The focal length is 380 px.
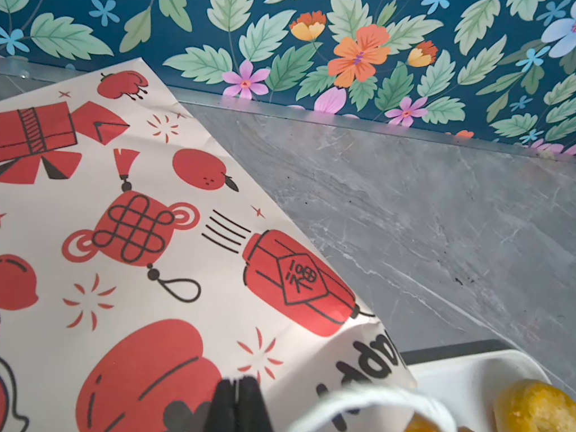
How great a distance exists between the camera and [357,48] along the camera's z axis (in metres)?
0.44

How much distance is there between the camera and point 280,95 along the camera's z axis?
1.566 feet

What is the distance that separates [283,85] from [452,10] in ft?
0.66

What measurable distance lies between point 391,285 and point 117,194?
0.31m

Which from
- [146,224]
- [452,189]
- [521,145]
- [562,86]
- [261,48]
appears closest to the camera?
[146,224]

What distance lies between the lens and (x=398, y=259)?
430mm

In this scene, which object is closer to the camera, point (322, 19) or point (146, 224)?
point (146, 224)

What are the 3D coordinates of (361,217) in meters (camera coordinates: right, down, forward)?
(0.078, 0.000, 0.436)

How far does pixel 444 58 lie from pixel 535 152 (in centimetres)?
31.6

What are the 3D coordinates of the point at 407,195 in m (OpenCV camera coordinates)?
(0.142, -0.025, 0.485)

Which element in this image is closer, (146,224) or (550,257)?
(146,224)

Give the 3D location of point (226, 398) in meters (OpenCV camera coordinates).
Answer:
(-0.014, 0.038, 0.086)

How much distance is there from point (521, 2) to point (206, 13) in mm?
352

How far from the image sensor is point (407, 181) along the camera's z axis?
1.630 ft

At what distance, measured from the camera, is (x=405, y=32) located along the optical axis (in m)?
0.44

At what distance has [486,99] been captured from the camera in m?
0.57

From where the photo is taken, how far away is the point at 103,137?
20.1 centimetres

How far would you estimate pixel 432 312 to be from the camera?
417 millimetres

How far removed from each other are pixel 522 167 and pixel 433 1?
1.064 ft

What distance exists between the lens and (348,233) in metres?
0.42

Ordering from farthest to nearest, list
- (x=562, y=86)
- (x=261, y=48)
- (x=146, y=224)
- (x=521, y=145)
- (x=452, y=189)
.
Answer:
(x=521, y=145) > (x=562, y=86) > (x=452, y=189) > (x=261, y=48) > (x=146, y=224)

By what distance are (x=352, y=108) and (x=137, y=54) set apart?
0.29 m

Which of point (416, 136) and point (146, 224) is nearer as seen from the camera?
point (146, 224)
